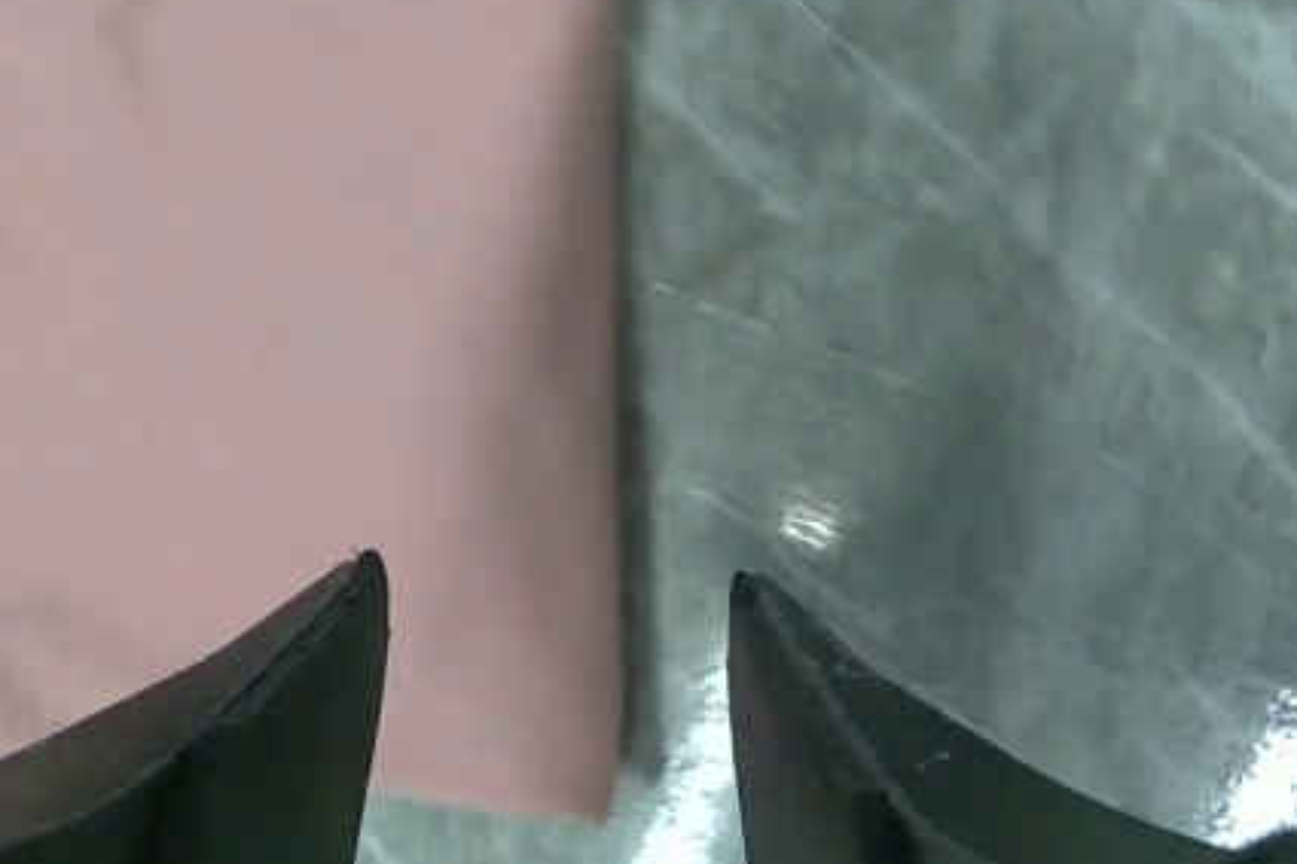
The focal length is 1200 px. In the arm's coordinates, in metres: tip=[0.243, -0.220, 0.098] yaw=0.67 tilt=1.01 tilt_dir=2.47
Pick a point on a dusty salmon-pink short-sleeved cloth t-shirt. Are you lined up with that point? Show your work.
Dusty salmon-pink short-sleeved cloth t-shirt: pixel (123, 218)
Spot straight below the gripper: (724, 585)
Error right in the picture ≈ -0.128 m
Error up in the picture ≈ 0.077 m
Picture right, in the arm's axes = (cos(yaw), sin(yaw)) = (cos(0.67), sin(0.67)) = (0.784, 0.621)
Picture up, in the arm's axes = (-sin(yaw), cos(yaw)) = (-0.621, 0.784)
Move = error right × picture right + error up × picture up = -0.128 × (0.784, 0.621) + 0.077 × (-0.621, 0.784) = (-0.148, -0.019) m
New position = tip + move = (0.243, -0.220) + (-0.148, -0.019) = (0.095, -0.239) m
Length of the move = √((-0.148)² + (-0.019)²) = 0.149 m
Lined up (within 0.02 m)? 0.149 ≥ 0.02, so no
